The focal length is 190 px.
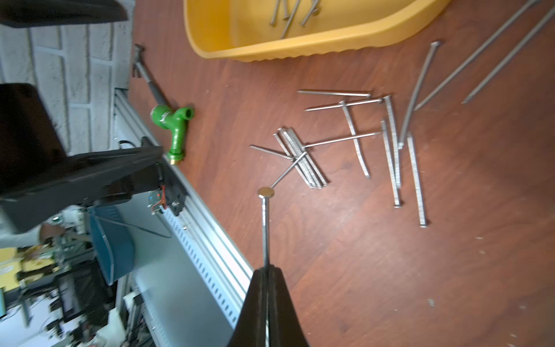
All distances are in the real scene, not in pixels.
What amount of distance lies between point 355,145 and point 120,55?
0.622 metres

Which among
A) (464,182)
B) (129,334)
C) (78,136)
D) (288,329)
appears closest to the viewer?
(288,329)

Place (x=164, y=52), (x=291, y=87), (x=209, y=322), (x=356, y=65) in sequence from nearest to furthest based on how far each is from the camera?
1. (x=356, y=65)
2. (x=291, y=87)
3. (x=164, y=52)
4. (x=209, y=322)

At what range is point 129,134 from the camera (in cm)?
51.4

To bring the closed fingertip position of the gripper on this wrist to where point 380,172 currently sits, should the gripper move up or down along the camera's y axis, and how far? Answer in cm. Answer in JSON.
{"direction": "up", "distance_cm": 4.9}

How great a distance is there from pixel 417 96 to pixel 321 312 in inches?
9.20

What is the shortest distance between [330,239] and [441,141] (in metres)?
0.129

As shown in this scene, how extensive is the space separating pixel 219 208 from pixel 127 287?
0.641 meters

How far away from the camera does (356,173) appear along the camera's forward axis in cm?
18.6

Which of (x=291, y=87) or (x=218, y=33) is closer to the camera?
(x=291, y=87)

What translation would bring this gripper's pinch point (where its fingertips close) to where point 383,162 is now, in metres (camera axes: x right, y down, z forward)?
(0.101, -0.057, 0.076)

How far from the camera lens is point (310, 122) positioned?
0.681 feet

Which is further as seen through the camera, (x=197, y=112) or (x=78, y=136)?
(x=78, y=136)

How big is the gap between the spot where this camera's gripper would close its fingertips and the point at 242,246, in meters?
0.221

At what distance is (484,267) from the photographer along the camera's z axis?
0.143 m

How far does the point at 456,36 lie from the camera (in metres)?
0.134

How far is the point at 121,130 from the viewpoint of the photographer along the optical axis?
54.4 centimetres

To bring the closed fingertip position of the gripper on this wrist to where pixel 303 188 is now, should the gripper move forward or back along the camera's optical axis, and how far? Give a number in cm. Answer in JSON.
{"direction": "forward", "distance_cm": 12.9}

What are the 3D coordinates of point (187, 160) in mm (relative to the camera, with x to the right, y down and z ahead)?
(-151, -16, 365)

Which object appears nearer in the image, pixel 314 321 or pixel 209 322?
pixel 314 321

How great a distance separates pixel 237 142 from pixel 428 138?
8.34 inches

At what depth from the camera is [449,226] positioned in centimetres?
15.1

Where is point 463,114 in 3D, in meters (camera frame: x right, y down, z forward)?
(0.139, -0.037, 0.138)

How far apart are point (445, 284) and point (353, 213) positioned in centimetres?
8.3

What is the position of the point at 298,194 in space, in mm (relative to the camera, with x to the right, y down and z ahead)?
(36, 26, 229)

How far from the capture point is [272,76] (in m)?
0.227

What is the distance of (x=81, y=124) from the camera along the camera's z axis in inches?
21.18
